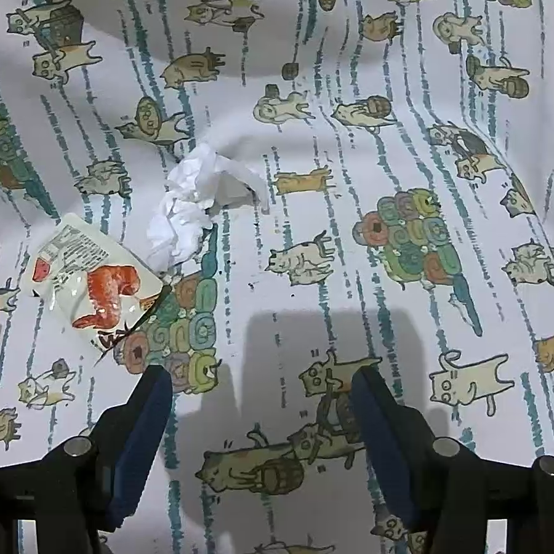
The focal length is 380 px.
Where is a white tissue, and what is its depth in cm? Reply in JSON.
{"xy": [206, 180], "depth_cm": 23.2}
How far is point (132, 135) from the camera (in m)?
0.232
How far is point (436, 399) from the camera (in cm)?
17.6
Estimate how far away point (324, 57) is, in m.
0.240
